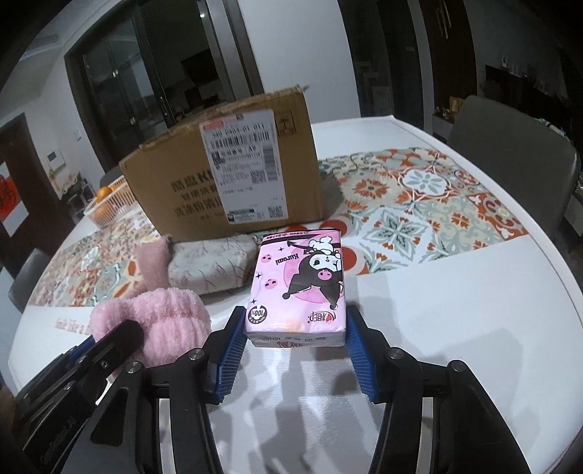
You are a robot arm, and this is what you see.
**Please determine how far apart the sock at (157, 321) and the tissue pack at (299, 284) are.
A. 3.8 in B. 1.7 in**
A.

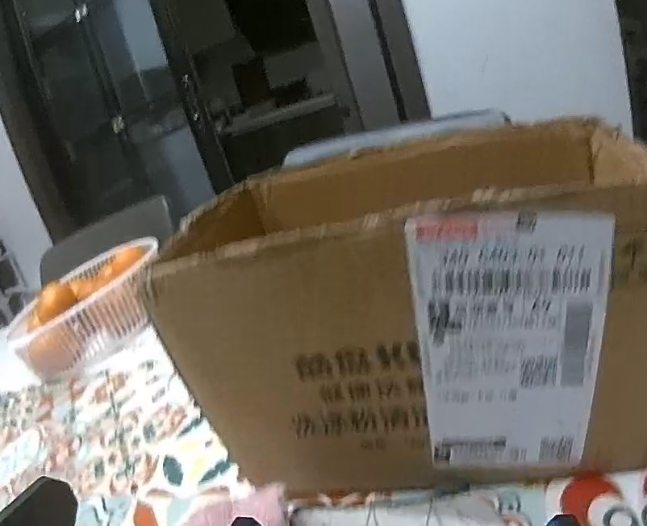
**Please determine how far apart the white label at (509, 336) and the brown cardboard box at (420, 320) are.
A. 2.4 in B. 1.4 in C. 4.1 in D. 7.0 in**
B.

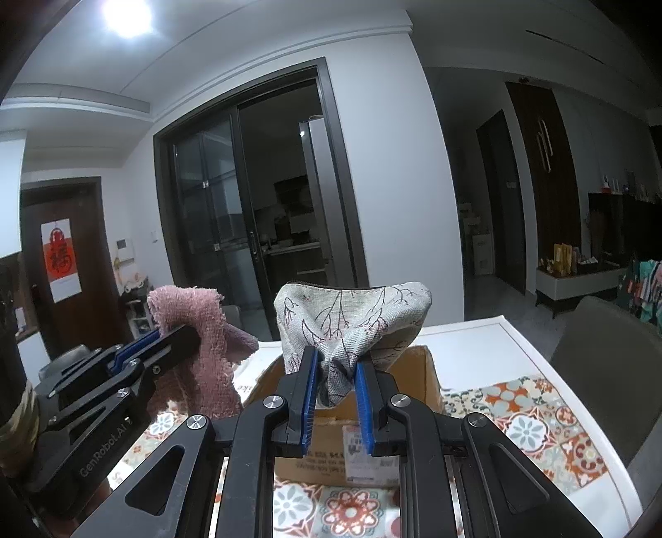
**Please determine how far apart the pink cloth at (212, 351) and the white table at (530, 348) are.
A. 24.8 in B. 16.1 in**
A.

